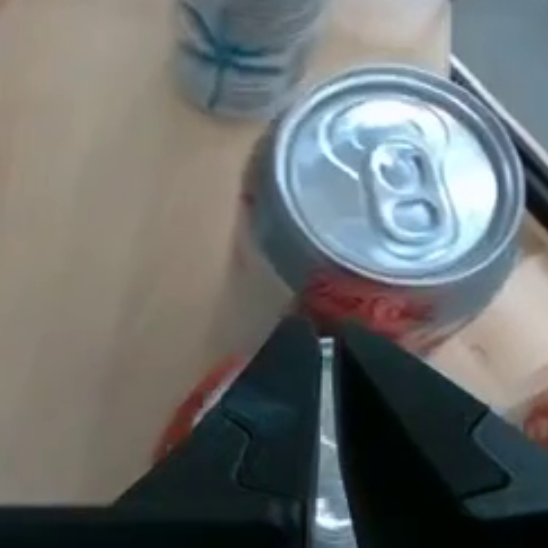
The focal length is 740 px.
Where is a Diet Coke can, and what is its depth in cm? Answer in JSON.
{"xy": [382, 195], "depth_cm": 15.2}
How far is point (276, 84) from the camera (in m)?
0.276
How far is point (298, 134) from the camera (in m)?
0.156
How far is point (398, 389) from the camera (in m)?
0.080
